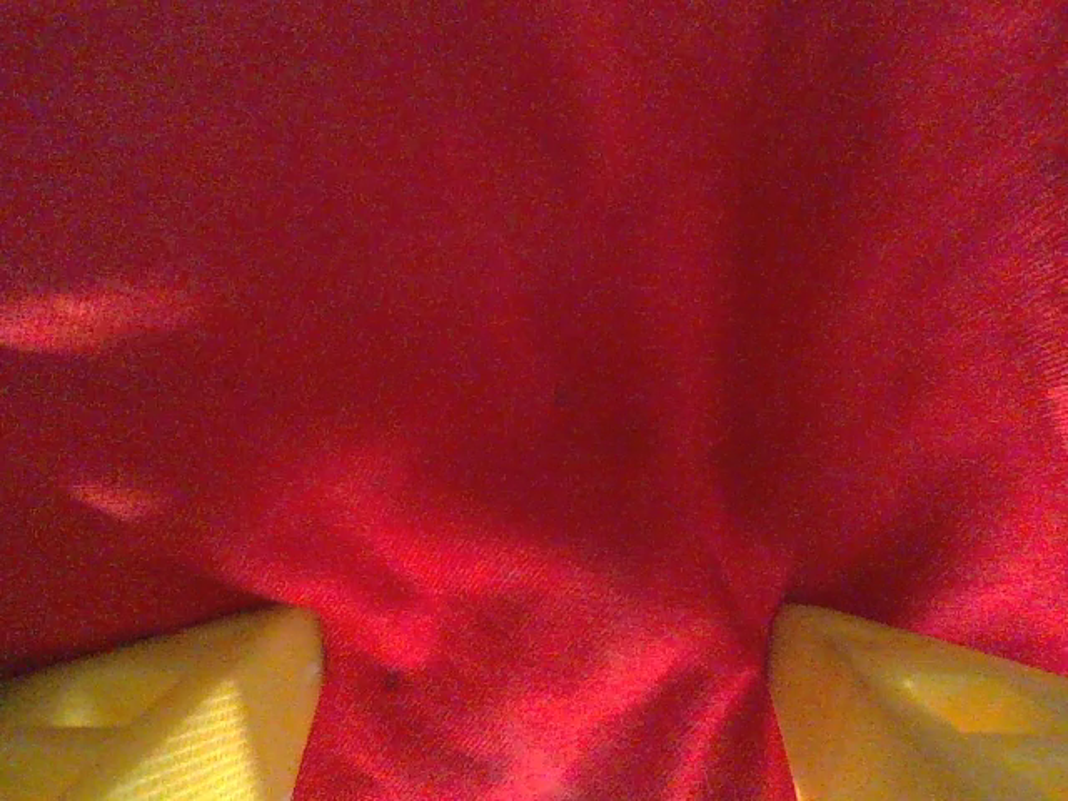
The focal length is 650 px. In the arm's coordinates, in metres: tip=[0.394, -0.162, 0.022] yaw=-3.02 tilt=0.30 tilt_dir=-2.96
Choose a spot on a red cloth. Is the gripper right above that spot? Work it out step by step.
Red cloth: at (539, 341)
Where the gripper would land: (542, 638)
Offset right in the image ≈ 0.001 m
Offset up in the image ≈ 0.043 m
Image right, in the arm's axes = (cos(yaw), sin(yaw)) = (cos(-3.02), sin(-3.02)) = (-0.993, -0.121)
Image up, in the arm's axes = (-sin(yaw), cos(yaw)) = (0.121, -0.993)
Move = offset right * image right + offset up * image up = 0.001 * (-0.993, -0.121) + 0.043 * (0.121, -0.993) = (0.004, -0.043) m
New position = tip + move = (0.394, -0.162) + (0.004, -0.043) = (0.398, -0.205) m
Distance to move = sqrt(0.004^2 + (-0.043)^2) = 0.043 m
Lined up (within 0.02 m)? 0.043 >= 0.02, so no
